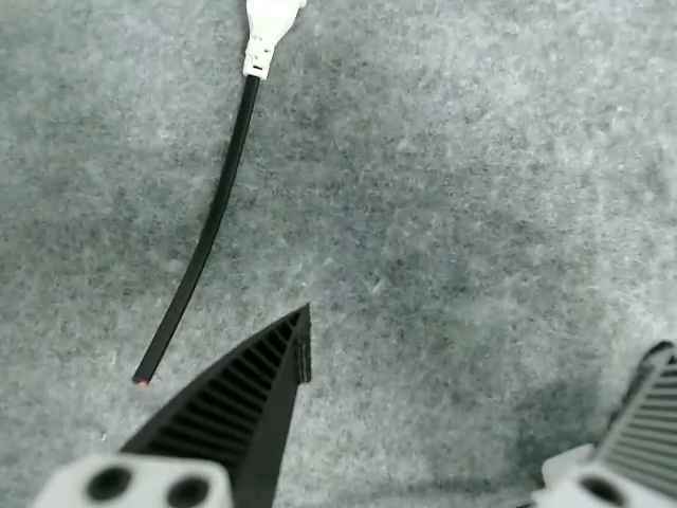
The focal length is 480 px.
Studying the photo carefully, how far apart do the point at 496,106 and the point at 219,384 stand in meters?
0.156

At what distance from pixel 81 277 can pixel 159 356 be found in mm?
62

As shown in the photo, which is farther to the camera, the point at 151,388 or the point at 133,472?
the point at 151,388

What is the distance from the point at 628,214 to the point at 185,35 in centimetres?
19.2

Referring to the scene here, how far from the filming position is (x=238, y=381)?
0.101m

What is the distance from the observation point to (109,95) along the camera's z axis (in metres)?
0.195

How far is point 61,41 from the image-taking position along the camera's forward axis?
0.197m

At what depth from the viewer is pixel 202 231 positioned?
0.189m

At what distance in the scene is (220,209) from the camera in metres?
0.188

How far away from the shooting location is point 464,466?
18.5 centimetres

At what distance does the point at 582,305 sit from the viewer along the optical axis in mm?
186

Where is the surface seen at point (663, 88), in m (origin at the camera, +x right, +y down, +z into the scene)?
(0.132, -0.067, 0.193)

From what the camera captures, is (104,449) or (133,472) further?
(104,449)

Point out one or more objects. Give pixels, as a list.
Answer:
- short black cord (205,228)

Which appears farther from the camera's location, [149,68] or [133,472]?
[149,68]

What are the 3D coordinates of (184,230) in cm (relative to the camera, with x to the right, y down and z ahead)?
(-6.1, -1.0, 19.0)

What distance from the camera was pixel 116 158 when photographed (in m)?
0.193

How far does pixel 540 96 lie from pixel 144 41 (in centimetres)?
16.3
